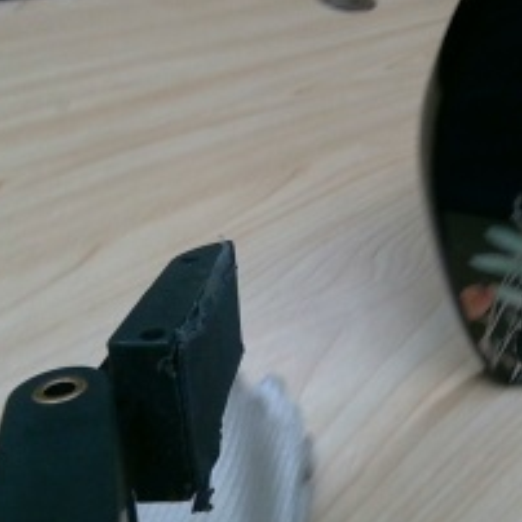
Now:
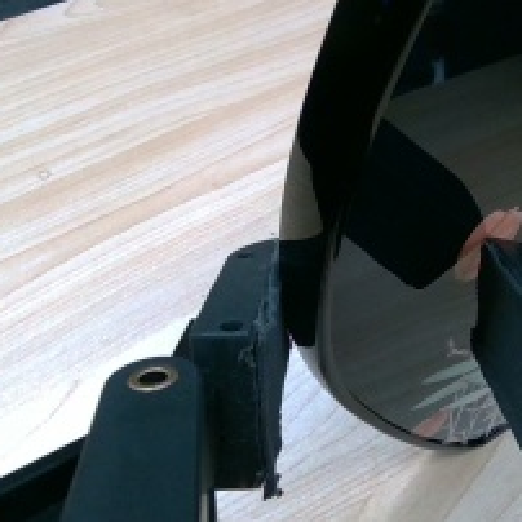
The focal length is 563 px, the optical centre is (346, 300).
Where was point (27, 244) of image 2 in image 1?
[50, 152]
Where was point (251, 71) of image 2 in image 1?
[239, 51]
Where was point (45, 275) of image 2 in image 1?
[67, 174]
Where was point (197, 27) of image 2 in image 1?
[192, 18]
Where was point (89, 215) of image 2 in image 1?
[104, 137]
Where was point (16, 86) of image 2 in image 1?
[36, 44]
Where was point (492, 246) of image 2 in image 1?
on the gripper
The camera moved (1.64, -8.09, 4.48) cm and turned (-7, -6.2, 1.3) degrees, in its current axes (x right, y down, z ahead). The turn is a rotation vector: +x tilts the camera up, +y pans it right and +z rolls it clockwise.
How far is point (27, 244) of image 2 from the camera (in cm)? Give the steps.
Same point in image 1: (50, 152)
Lens distortion: small
Without the rotation = (50, 152) rotated by (7, 6.2, -1.3) degrees = (110, 91)
Disparity in y = 91 − 244 = -153 px
Pixels from centre = 91 − 300 = -209 px
Depth = (focal length × move down − pixels from centre × move ahead) ÷ disparity = (563 × (-8.09) − (-209) × 4.48) ÷ (-153) = (-4554.67 − (-936.32)) ÷ (-153) = -3618.35 ÷ (-153) = 23.6 cm
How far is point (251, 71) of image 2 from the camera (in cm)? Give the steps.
Same point in image 1: (239, 51)
Lens distortion: small
Without the rotation = (239, 51) rotated by (7, 6.2, -1.3) degrees = (290, -30)
Disparity in y = -30 − 71 = -101 px
Pixels from centre = -30 − 300 = -330 px
Depth = (focal length × move down − pixels from centre × move ahead) ÷ disparity = (563 × (-8.09) − (-330) × 4.48) ÷ (-101) = (-4554.67 − (-1478.4)) ÷ (-101) = -3076.27 ÷ (-101) = 30.5 cm
